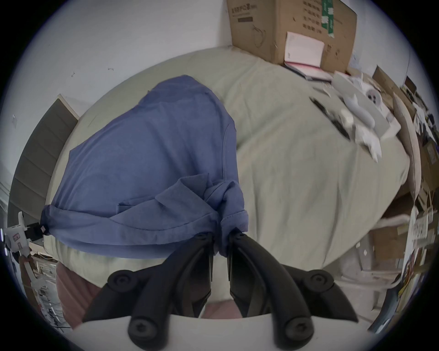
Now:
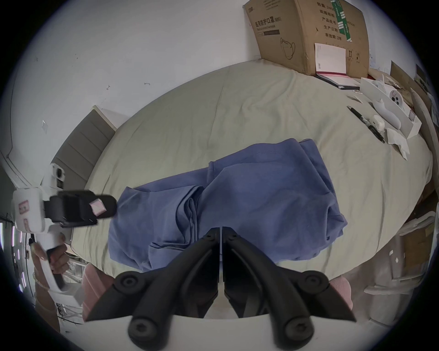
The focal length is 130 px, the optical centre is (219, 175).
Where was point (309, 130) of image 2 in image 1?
[250, 121]
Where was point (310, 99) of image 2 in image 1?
[265, 87]
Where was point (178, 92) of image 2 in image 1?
[138, 77]
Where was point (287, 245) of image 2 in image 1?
hidden
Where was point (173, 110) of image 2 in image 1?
[127, 98]
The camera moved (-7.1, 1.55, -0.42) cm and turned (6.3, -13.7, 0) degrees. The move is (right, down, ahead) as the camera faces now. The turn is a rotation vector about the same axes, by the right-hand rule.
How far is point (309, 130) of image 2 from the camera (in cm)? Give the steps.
Match in image 1: (250, 121)
Lens distortion: too large to triangulate
Depth ≈ 21.1 cm
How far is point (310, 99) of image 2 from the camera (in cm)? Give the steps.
Match in image 1: (265, 87)
Lens distortion: too large to triangulate
Depth ≈ 26.0 cm
